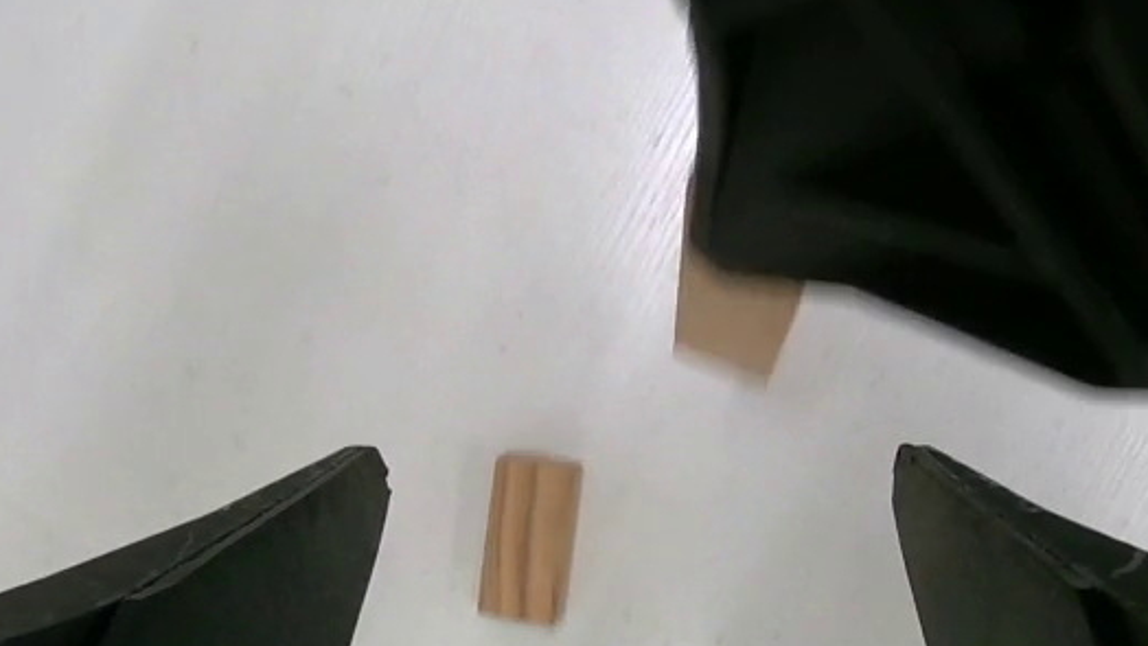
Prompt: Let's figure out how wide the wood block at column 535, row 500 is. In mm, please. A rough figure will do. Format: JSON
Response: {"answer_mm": 31}

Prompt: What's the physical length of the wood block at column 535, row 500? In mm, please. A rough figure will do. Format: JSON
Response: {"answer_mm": 61}

